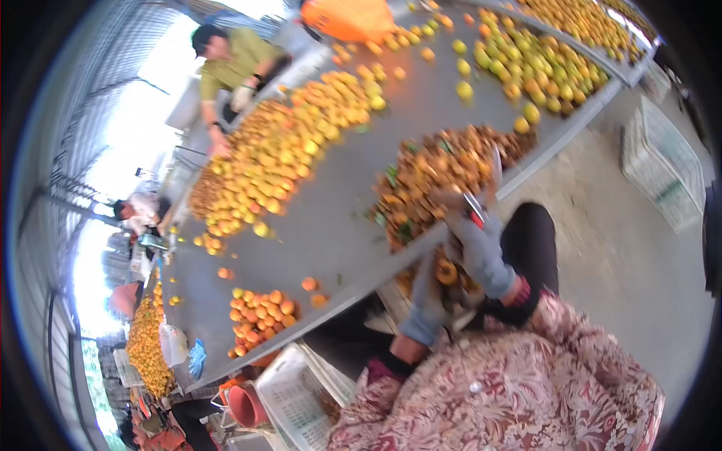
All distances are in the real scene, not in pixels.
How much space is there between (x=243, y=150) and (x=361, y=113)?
0.559m

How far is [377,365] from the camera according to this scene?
1.033 feet

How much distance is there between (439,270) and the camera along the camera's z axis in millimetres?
335

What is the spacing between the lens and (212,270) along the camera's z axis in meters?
0.833

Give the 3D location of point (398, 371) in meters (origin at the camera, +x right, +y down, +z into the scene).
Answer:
(0.041, 0.190, 0.295)

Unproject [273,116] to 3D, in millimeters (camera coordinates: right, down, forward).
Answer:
(-387, -500, 778)

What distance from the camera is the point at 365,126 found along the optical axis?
0.581 metres

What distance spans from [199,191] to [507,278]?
1.273 meters

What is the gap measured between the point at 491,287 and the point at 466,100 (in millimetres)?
484

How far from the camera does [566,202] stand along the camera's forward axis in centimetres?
61.7

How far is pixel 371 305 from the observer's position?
714 millimetres

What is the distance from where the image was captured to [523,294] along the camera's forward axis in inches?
9.50

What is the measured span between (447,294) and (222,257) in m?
0.864

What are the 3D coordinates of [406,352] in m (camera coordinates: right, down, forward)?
(0.054, 0.164, 0.307)

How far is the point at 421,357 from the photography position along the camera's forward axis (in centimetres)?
29.8

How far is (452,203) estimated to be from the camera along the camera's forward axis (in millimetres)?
251
